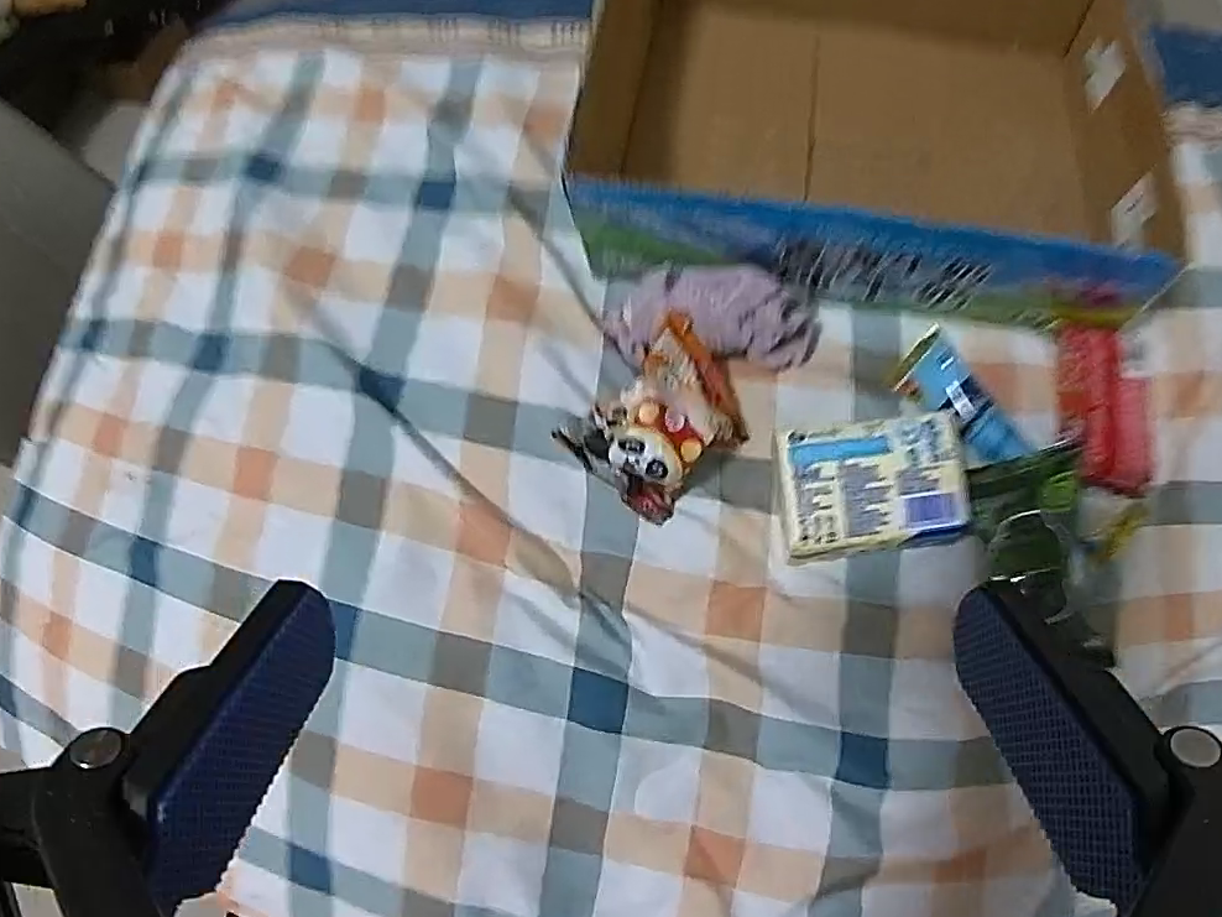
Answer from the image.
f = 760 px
Input: If the pale tissue pack at (871, 489) is tapped gently on its right side as the camera sees it, so it shifts a bit, are the panda snack pack at (654, 446) and the pale tissue pack at (871, 489) further apart or closer together afterwards?
Output: closer together
Input: Imagine arms parked at each side of the frame. Which arm, left or right, would need to stretch less to reach the open empty cardboard box at (865, 105)?
Output: right
Input: To crop away whatever lies beyond the pale tissue pack at (871, 489), on the side opposite the panda snack pack at (654, 446), which edge of the image would you trim, right or left?
Output: right
